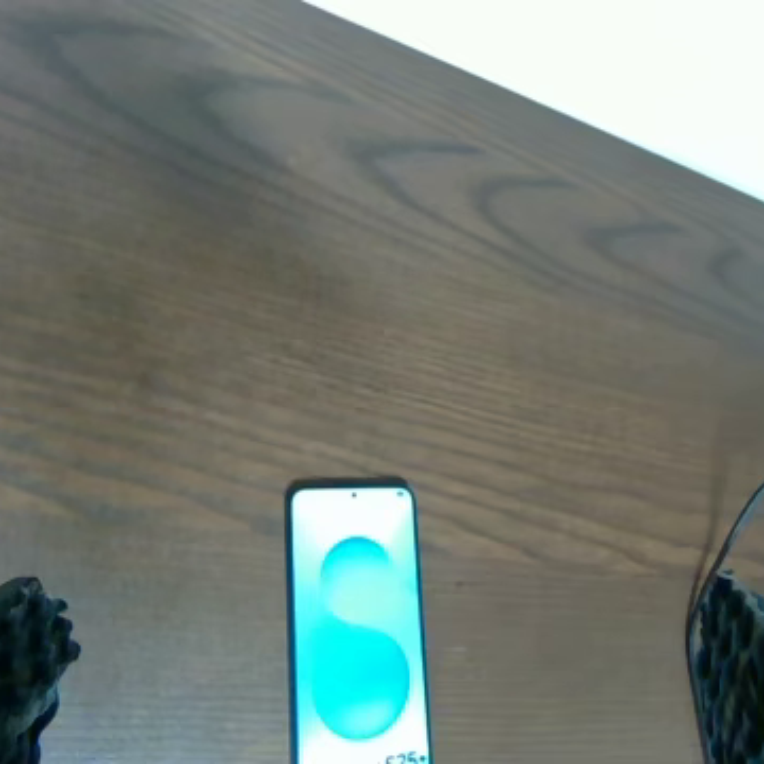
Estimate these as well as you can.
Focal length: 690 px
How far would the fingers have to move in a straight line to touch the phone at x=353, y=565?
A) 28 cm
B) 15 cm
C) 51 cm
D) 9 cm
A
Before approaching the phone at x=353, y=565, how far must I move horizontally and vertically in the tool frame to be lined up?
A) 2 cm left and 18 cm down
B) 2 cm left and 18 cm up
A
